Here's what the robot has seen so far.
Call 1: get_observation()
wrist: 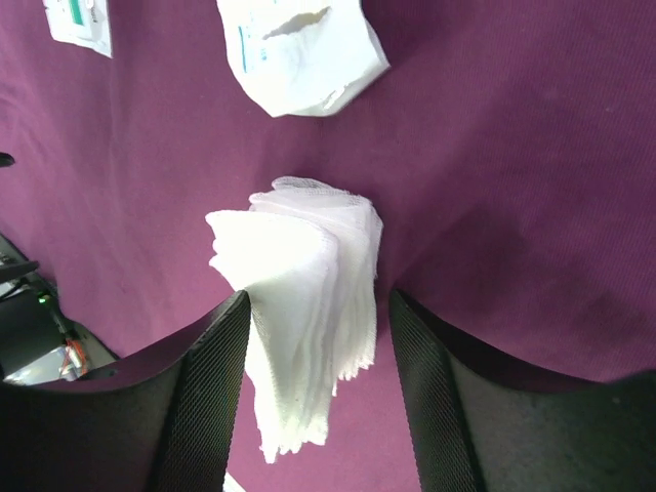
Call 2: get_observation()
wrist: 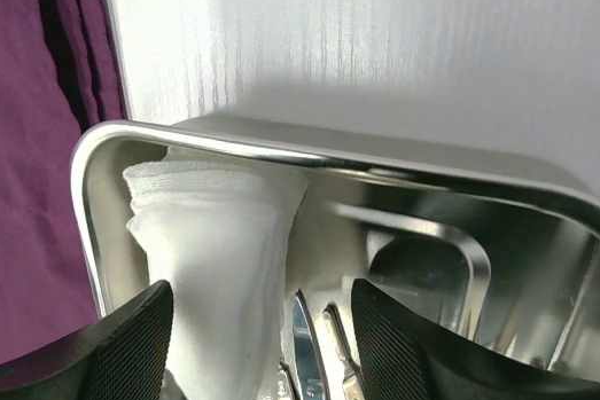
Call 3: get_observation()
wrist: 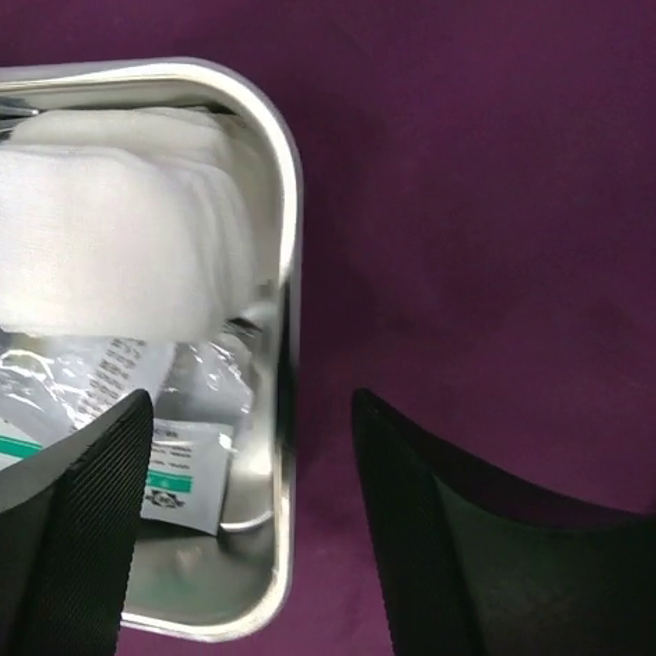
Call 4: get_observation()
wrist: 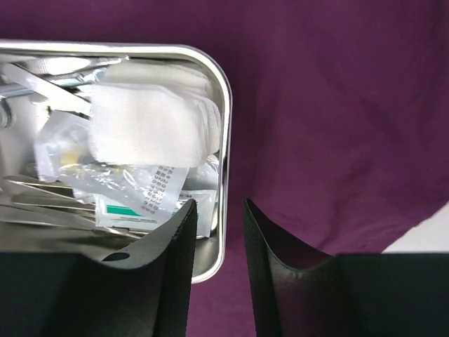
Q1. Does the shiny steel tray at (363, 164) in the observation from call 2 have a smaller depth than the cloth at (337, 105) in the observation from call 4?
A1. Yes

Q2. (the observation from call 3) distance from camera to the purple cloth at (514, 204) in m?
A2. 0.146 m

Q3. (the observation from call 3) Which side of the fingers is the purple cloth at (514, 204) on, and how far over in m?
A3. Right: 0.071 m

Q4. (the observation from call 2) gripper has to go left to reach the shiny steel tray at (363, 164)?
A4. No

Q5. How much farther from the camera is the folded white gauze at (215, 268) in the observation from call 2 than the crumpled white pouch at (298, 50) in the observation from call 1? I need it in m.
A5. 0.029 m

